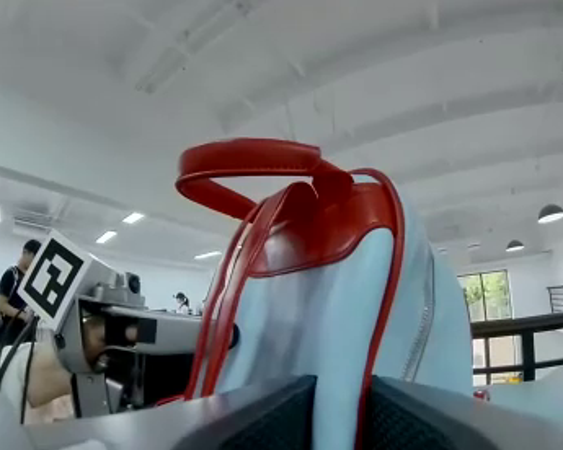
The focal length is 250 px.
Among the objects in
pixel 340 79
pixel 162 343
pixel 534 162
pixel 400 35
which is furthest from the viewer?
pixel 534 162

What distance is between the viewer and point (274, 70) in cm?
279.1

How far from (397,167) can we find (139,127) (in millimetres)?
4534

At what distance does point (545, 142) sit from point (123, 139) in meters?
7.340

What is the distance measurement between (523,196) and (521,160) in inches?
71.22

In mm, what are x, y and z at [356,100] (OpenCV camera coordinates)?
(988, -1793, 3227)

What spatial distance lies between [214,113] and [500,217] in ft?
26.162

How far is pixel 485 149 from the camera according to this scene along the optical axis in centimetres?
368.2

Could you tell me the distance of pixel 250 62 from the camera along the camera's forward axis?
265.8cm

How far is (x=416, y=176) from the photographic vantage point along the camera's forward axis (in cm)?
481.4

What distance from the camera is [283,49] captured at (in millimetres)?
2512

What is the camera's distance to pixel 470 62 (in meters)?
2.284

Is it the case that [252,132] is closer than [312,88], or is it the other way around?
[312,88]

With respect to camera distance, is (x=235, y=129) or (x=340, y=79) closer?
(x=340, y=79)

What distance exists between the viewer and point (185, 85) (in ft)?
9.352

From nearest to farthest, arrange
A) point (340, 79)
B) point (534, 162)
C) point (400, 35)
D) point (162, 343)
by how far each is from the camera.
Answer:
point (162, 343) < point (400, 35) < point (340, 79) < point (534, 162)

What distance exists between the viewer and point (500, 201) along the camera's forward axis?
4987 mm

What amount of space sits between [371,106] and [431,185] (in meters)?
2.790

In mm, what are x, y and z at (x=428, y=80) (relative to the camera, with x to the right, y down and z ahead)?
(1846, -2011, 2714)

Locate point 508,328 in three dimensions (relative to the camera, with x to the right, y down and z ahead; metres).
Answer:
(1.041, 0.474, 0.778)

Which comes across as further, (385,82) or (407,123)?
(407,123)

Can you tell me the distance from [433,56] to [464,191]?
3888 mm

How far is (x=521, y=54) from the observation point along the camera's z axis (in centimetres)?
189.4
